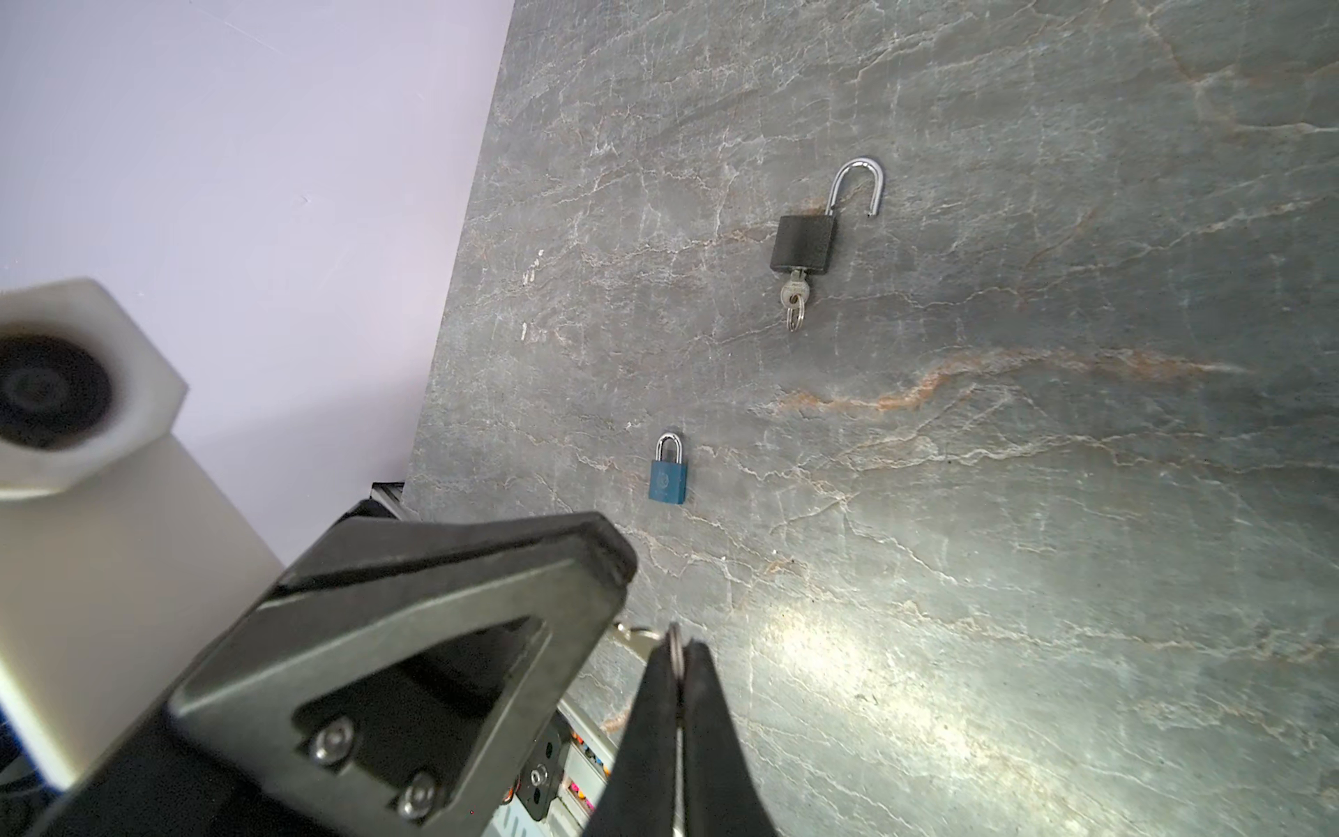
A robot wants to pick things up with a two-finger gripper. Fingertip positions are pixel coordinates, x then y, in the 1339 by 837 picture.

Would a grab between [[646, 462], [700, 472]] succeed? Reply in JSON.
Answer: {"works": true}

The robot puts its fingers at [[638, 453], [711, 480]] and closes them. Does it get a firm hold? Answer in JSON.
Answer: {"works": true}

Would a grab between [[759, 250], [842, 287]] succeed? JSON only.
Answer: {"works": true}

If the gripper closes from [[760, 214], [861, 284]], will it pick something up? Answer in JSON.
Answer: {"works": true}

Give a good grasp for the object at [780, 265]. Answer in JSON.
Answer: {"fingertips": [[760, 266], [849, 270]]}

